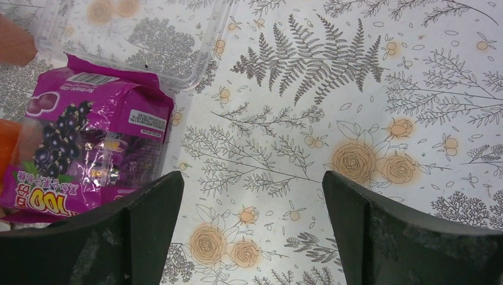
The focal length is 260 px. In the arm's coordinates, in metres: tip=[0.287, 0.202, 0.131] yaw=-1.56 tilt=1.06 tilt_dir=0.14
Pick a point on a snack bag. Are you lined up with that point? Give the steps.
Snack bag: at (84, 160)
Spot straight below the gripper: (280, 181)
Offset right in the image: about -0.164 m
Offset up in the image: about 0.019 m
Image right, in the arm's axes = (cos(yaw), sin(yaw)) = (cos(-1.56), sin(-1.56)) = (0.011, -1.000)
Image up, in the arm's axes = (-sin(yaw), cos(yaw)) = (1.000, 0.011)
Move = offset right * image right + offset up * image up = -0.164 * (0.011, -1.000) + 0.019 * (1.000, 0.011) = (0.017, 0.164) m
New position = tip + move = (0.287, 0.202) + (0.017, 0.164) = (0.304, 0.366) m
Distance to move = sqrt(0.017^2 + 0.164^2) = 0.165 m
Lined up (within 0.02 m)? 0.165 >= 0.02, so no
